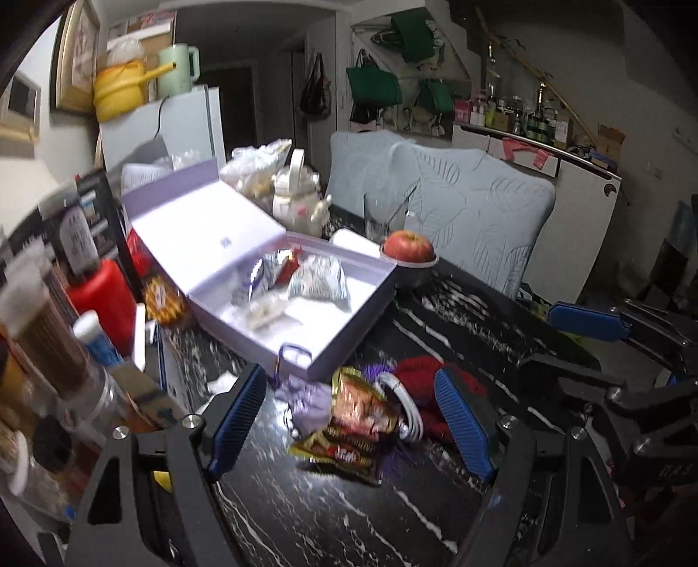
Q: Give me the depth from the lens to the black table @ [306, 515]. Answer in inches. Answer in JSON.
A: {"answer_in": 6.9}
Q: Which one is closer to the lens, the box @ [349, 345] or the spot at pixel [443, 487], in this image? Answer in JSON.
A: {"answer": "spot at pixel [443, 487]"}
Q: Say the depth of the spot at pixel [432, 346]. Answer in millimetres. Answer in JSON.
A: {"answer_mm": 336}
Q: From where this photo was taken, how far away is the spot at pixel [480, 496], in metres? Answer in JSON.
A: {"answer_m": 0.179}
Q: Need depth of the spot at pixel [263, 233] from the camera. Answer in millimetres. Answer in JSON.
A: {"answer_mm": 450}
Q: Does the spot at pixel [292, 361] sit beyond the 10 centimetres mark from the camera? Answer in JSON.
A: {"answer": true}
